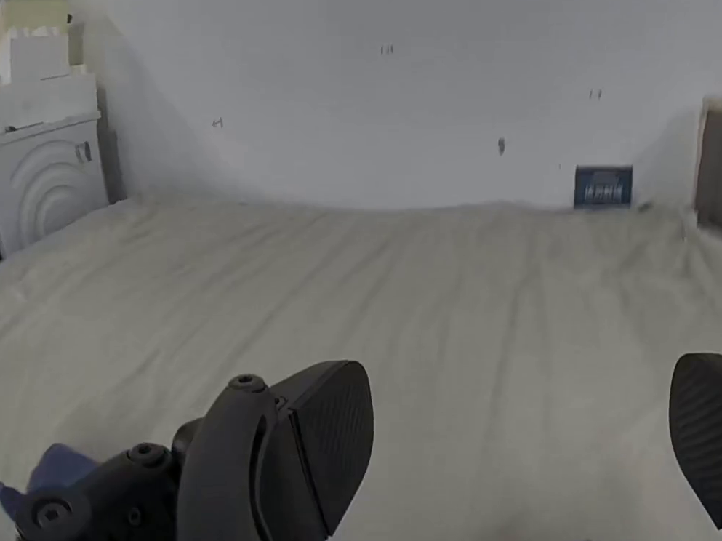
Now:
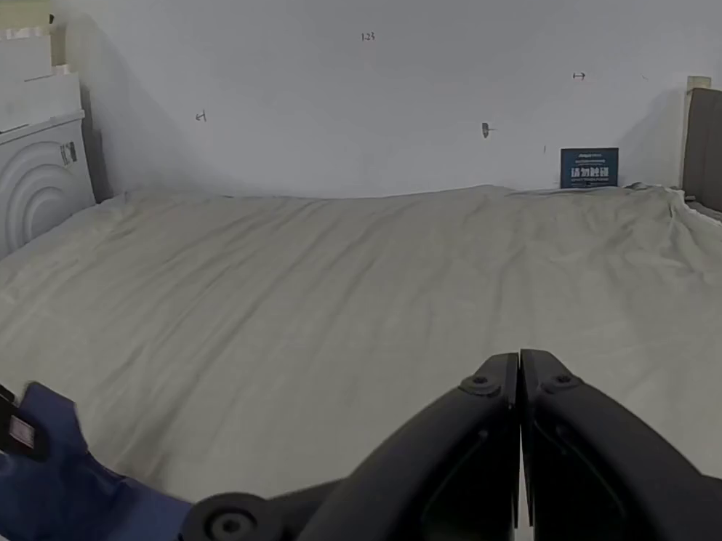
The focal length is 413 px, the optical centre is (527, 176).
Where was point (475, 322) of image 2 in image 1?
[489, 340]
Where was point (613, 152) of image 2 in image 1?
[627, 171]
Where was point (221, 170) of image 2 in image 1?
[236, 177]
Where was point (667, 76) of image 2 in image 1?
[682, 96]
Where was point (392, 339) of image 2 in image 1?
[407, 354]
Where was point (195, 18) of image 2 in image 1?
[214, 25]
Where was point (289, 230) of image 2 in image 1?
[305, 241]
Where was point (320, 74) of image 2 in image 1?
[338, 86]
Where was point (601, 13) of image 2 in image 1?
[619, 32]
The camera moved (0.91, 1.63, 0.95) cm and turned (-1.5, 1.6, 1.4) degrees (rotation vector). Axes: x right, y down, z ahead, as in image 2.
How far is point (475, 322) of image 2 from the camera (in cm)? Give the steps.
Match in image 1: (489, 340)
Lens distortion: too large to triangulate
Depth ≈ 57.4 cm
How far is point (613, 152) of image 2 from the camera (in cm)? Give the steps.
Match in image 1: (627, 171)
Lens distortion: small
Corrected for the turn = (627, 171) rotated by (1.5, -1.6, -1.4) degrees = (615, 158)
Disparity in y = 158 − 152 = 6 px, too small to triangulate
Depth ≈ 123.3 cm
